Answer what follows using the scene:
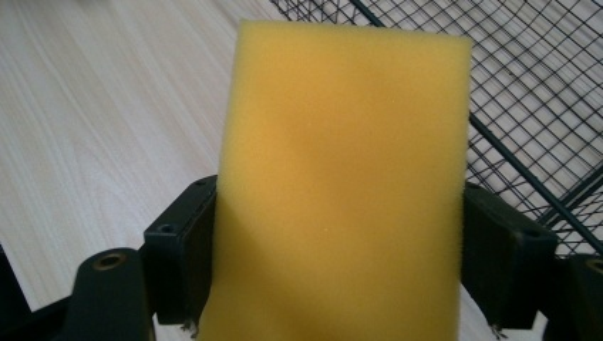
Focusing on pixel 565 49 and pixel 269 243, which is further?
pixel 565 49

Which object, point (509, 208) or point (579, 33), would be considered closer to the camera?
point (509, 208)

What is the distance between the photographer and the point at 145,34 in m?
0.25

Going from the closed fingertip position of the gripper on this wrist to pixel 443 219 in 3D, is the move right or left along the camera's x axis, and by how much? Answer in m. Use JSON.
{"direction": "right", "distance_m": 0.028}

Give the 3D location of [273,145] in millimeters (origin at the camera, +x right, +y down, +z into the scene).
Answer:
(-7, -7, 82)

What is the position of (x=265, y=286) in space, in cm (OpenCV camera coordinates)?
(-0.9, 3.0, 8.1)

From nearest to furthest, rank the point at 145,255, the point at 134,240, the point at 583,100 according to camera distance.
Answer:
1. the point at 145,255
2. the point at 134,240
3. the point at 583,100

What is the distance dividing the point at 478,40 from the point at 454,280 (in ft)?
0.75

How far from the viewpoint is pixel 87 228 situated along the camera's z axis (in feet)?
0.68

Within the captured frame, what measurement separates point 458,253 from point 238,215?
6.0 cm

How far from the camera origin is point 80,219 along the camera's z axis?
20.8 centimetres

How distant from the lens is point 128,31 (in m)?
0.25

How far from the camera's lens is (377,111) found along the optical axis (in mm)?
82

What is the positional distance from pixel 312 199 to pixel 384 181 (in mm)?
20

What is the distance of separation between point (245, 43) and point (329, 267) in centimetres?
6.5

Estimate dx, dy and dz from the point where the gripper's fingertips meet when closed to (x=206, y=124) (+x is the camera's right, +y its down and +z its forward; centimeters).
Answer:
(-7.7, -4.0, 11.3)

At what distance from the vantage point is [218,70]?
238mm

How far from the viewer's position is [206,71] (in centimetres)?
23.7

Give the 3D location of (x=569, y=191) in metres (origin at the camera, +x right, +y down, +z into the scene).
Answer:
(0.180, 0.014, 0.206)

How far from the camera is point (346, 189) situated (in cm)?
8.1

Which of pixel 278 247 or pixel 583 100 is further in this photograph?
pixel 583 100

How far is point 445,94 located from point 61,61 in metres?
0.29

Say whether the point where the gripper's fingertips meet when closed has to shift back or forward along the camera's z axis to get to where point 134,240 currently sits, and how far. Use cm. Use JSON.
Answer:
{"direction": "forward", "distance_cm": 9.1}

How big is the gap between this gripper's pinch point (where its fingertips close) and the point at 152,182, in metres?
0.15

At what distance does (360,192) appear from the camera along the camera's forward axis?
0.265ft

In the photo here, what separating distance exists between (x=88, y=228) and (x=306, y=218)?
0.632 feet

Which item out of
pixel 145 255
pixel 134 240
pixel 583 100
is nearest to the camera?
pixel 145 255
